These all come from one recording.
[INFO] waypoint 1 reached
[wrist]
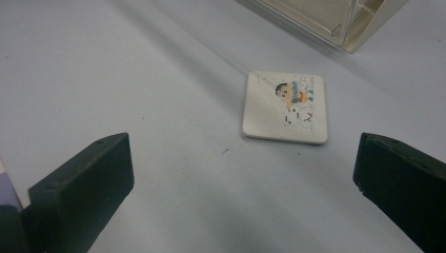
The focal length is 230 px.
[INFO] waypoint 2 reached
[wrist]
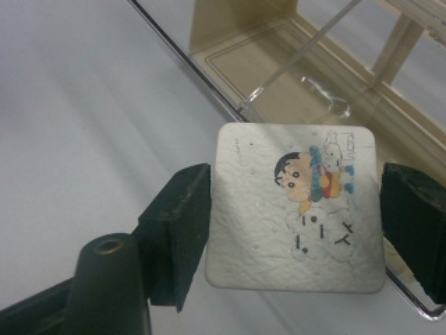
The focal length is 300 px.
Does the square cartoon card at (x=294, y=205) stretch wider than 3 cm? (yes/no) Yes.
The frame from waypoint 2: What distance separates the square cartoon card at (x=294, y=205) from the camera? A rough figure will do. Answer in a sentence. From the look of it, the square cartoon card at (x=294, y=205) is 9 cm from the camera.
